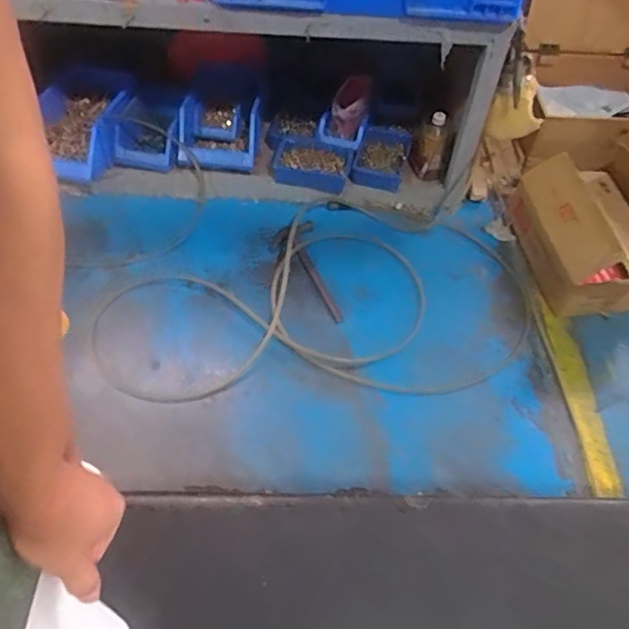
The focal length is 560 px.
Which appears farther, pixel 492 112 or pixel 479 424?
pixel 492 112

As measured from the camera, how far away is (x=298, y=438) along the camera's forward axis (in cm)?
113.5

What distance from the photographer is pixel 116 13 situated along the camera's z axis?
108.9cm

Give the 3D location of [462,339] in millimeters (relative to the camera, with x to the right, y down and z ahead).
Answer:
(329, 54, 1235)

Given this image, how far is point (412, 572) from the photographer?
2.336ft

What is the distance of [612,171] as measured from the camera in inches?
58.47

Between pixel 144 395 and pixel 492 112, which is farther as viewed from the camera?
pixel 492 112

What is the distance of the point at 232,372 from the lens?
117.8 cm

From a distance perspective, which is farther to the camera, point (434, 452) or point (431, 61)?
point (431, 61)

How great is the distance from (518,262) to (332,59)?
0.69 metres

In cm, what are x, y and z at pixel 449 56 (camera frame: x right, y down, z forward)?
(28.6, -54.7, 118.2)

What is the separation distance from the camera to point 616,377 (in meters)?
1.24

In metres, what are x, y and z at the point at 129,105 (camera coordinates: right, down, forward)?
(-0.500, -0.565, 1.503)

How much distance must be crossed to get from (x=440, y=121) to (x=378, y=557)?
109.1 cm

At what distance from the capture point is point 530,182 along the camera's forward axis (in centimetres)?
140.9

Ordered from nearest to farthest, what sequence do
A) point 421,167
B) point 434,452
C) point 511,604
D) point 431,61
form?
1. point 511,604
2. point 434,452
3. point 431,61
4. point 421,167

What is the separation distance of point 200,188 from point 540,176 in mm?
865

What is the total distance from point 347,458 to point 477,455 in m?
0.26

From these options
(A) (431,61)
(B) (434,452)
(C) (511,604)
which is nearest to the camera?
(C) (511,604)

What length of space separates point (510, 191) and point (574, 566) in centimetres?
102.9

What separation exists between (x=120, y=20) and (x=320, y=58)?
0.52 metres

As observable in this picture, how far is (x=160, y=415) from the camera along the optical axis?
113.6cm

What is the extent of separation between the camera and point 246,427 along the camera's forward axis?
1.13 metres
